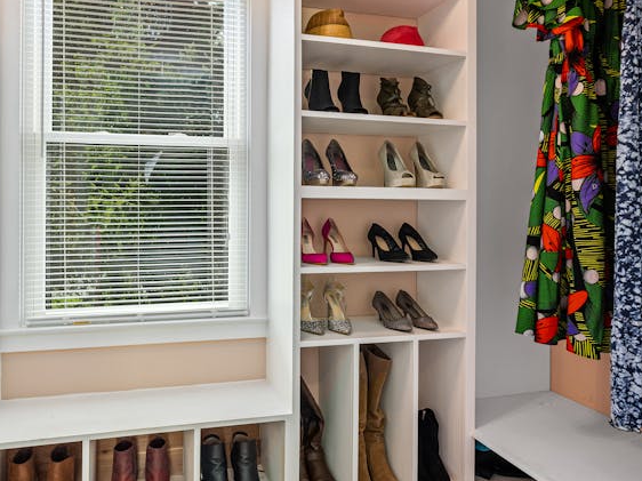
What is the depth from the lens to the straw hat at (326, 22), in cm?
186.4
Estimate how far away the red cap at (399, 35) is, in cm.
193.7
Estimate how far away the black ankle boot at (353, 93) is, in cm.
201.0
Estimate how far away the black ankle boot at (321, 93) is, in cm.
194.8
